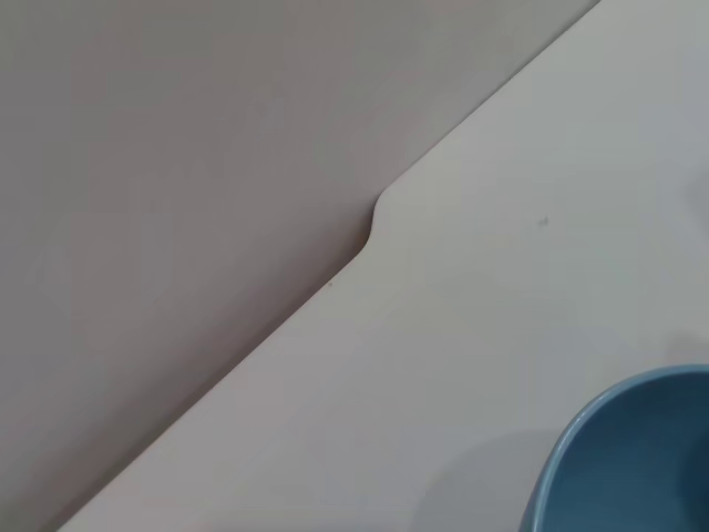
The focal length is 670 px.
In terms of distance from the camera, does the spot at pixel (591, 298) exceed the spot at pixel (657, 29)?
no
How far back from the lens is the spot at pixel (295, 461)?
32.9 cm
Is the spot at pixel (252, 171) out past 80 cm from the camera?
no
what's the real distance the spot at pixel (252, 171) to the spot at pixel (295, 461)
14.5 cm
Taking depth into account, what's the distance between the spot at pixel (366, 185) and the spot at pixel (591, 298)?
15.1 cm
